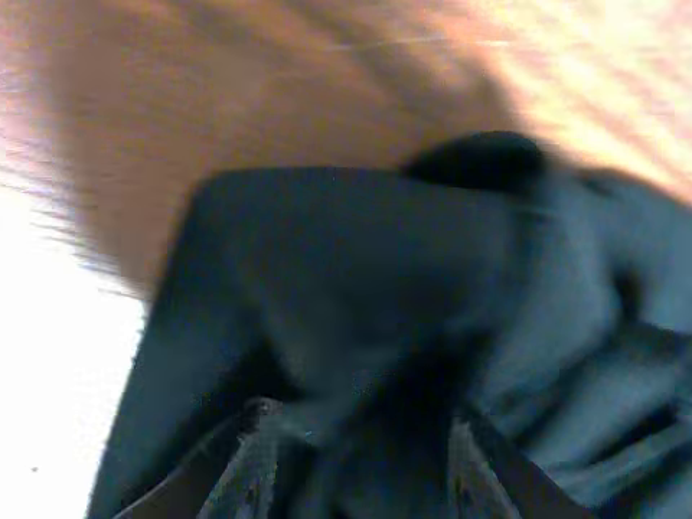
Work out how far the spot at pixel (268, 274) is from the camera's viewpoint. I need it in inches. Number only.
=> 5.3
Q: distance between the spot at pixel (268, 274) and the spot at pixel (632, 179)? I need it in inches. Number only.
=> 5.7
Who's farther from the camera here, the spot at pixel (142, 113) or the spot at pixel (218, 498)?
=> spot at pixel (142, 113)
What's the depth to the spot at pixel (672, 206)? I need it in inches. Number only.
=> 7.4
Is the spot at pixel (188, 186) nearer the camera than the spot at pixel (632, 179), or is it the reverse?
=> spot at pixel (188, 186)
I'd like the distance from the camera to the spot at pixel (284, 208). I need it in inches. Number only.
=> 5.3
I'd like to know the distance between the spot at pixel (188, 186) and the spot at pixel (284, 208). I need it in inches. Number only.
=> 1.0
